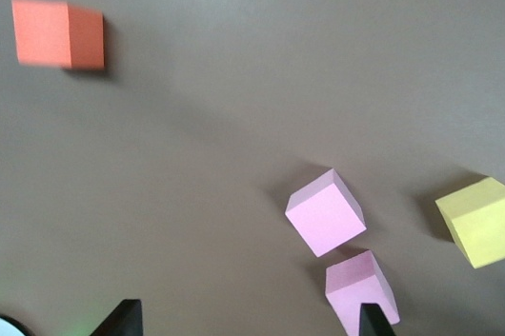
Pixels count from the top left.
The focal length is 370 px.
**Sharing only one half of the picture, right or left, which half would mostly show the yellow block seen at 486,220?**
Right

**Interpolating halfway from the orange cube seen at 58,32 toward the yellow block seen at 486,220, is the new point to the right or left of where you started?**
Right

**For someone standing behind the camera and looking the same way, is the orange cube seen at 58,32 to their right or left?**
Left

